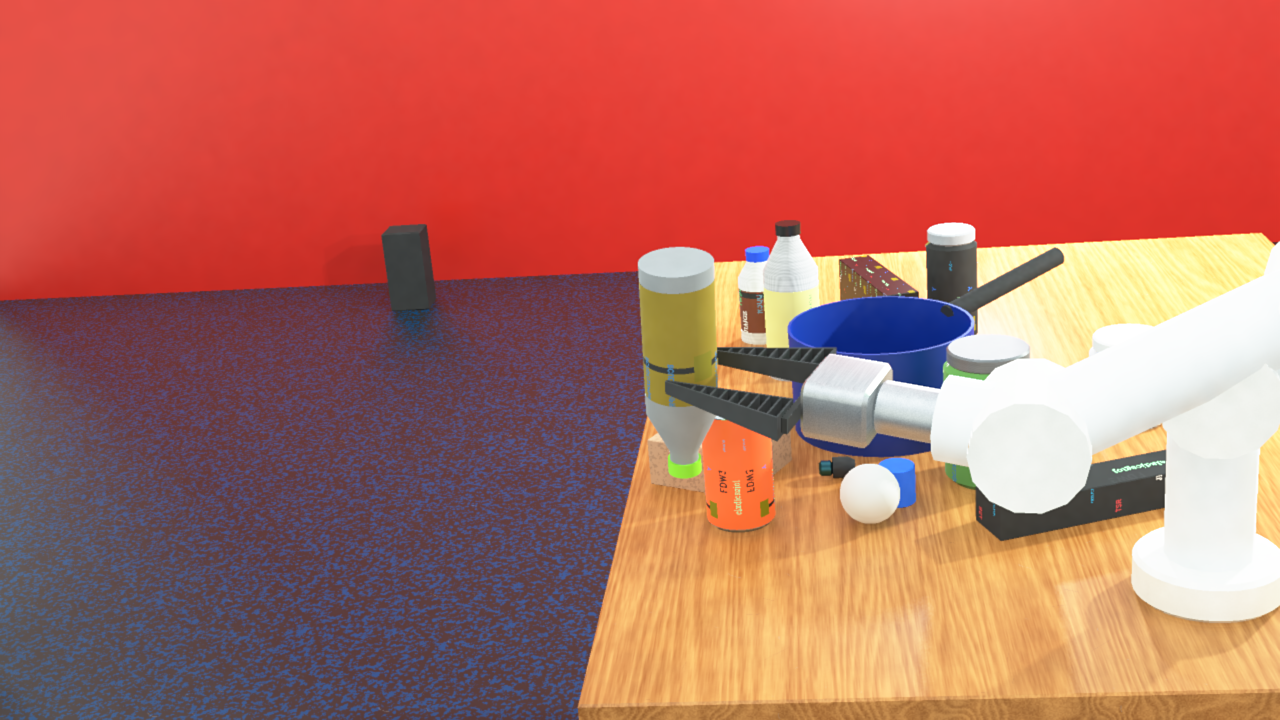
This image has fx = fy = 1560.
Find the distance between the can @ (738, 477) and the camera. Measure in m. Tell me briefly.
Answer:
Depth: 1.47 m.
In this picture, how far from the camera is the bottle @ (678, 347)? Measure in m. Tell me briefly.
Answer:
About 1.32 m from the camera.
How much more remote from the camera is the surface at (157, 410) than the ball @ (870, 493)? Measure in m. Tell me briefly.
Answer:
Depth difference is 2.34 m.
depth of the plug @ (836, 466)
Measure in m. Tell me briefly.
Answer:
Around 1.58 m.
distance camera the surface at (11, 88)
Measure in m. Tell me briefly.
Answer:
I'd estimate 4.67 m.
